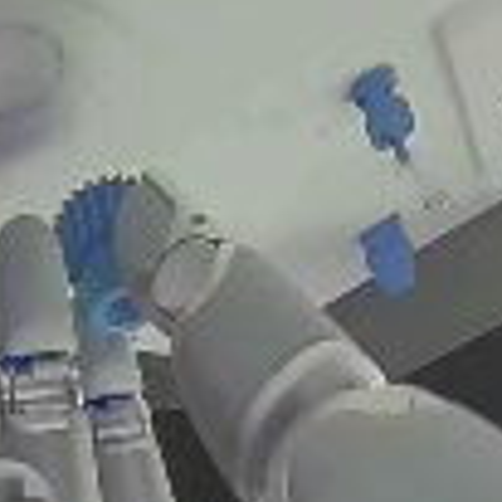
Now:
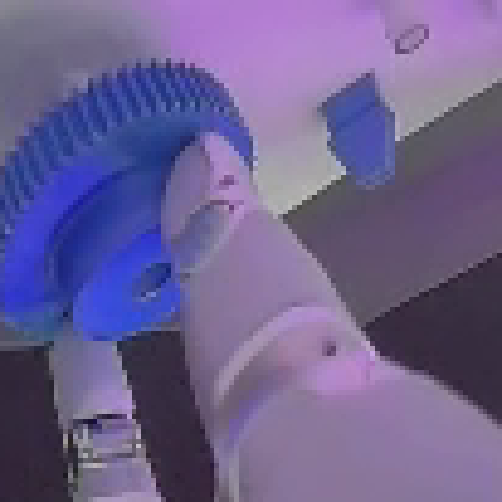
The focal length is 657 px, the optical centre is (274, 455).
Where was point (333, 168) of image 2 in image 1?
[364, 273]
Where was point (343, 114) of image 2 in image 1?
[376, 242]
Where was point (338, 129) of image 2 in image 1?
[372, 252]
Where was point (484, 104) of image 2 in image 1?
[470, 228]
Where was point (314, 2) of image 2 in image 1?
[372, 174]
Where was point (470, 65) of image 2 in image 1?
[463, 204]
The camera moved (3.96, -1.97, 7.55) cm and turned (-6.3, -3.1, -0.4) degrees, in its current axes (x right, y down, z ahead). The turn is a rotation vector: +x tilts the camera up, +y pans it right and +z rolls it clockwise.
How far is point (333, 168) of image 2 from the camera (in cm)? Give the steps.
Match in image 1: (364, 273)
Lens distortion: too large to triangulate
Estimated depth ≈ 25.2 cm
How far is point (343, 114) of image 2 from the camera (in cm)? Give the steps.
Match in image 1: (376, 242)
Lens distortion: too large to triangulate
Estimated depth ≈ 19.3 cm
